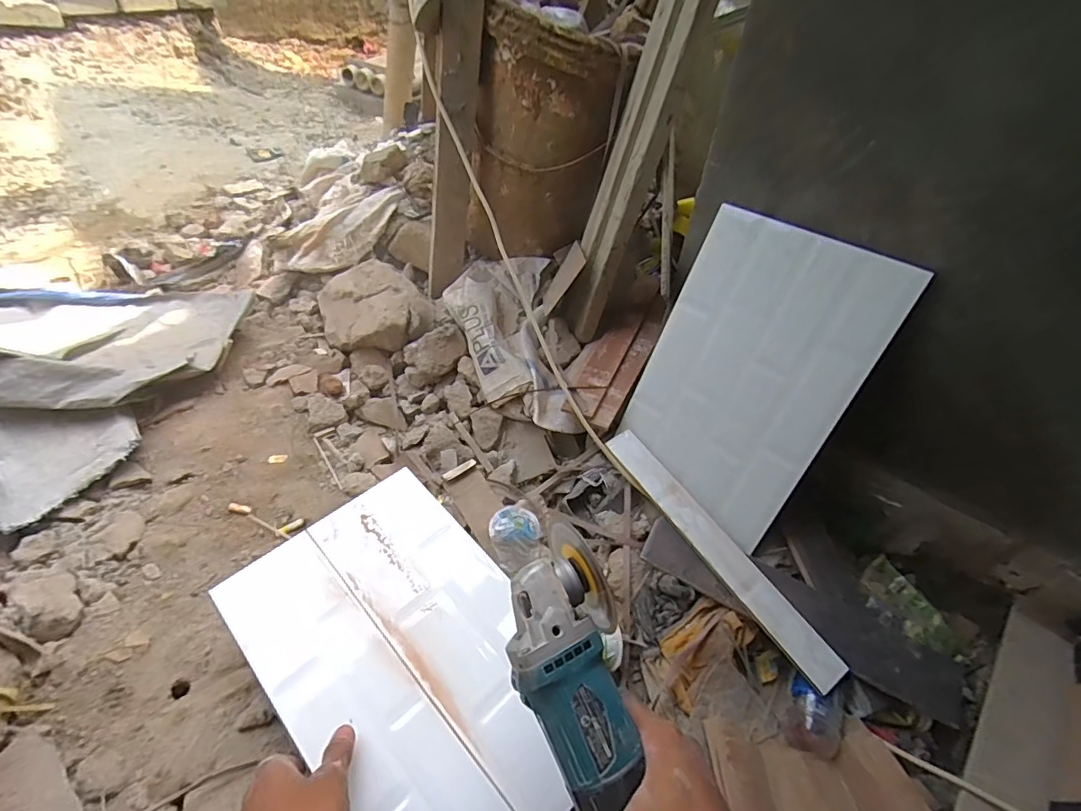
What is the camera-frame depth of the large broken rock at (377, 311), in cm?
94.5
